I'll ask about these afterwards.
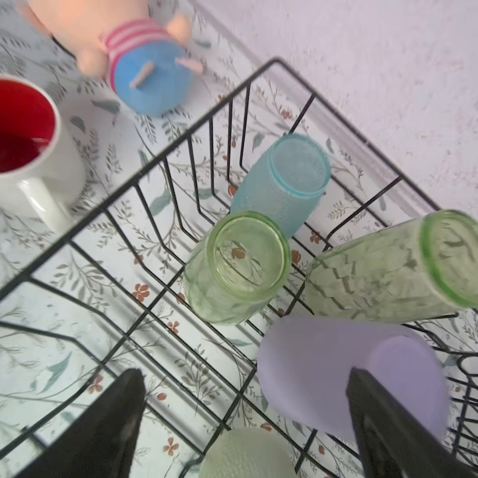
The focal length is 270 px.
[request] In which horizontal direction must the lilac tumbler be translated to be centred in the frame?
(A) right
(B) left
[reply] B
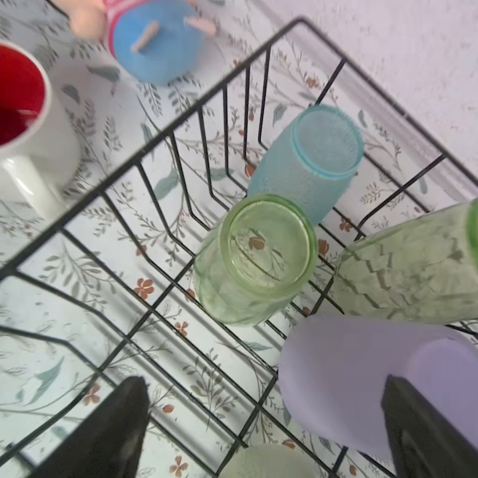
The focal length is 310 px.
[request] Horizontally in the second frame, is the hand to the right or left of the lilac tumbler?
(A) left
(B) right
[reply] A
